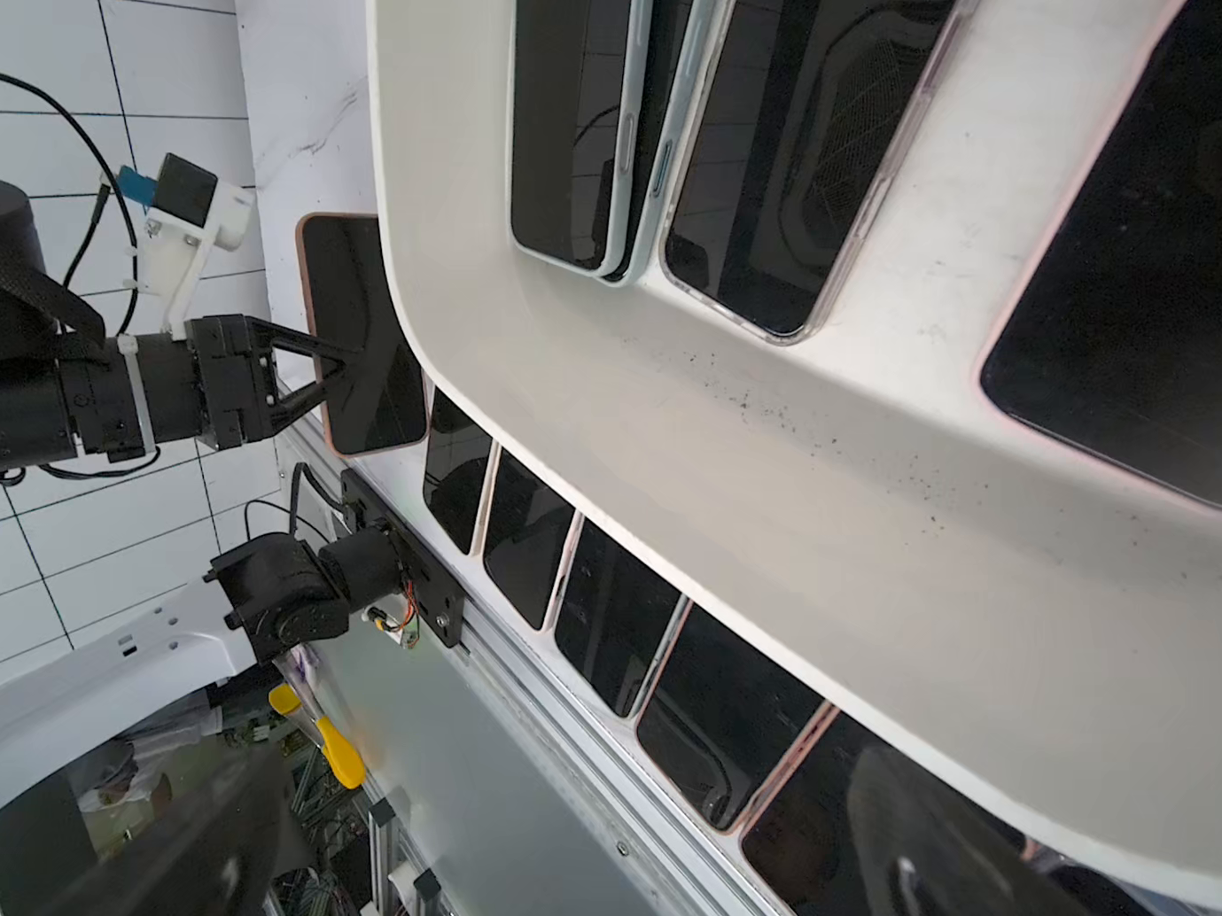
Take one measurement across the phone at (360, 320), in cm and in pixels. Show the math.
Real size ≈ 14.6 cm
Opposite edges: (344, 216), (381, 449)
Apparent size = √((381 − 344)² + (449 − 216)²) = 236 px
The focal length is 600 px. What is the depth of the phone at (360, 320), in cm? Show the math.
Depth = focal length × real size ÷ apparent size = 600 × 14.6 ÷ 236 = 37.1 cm
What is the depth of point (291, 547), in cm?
49.2
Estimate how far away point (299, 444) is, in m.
0.697
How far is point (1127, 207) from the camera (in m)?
0.150
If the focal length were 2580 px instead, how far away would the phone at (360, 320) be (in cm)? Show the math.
Depth = focal length × real size ÷ apparent size = 2580 × 14.6 ÷ 236 = 159.6 cm
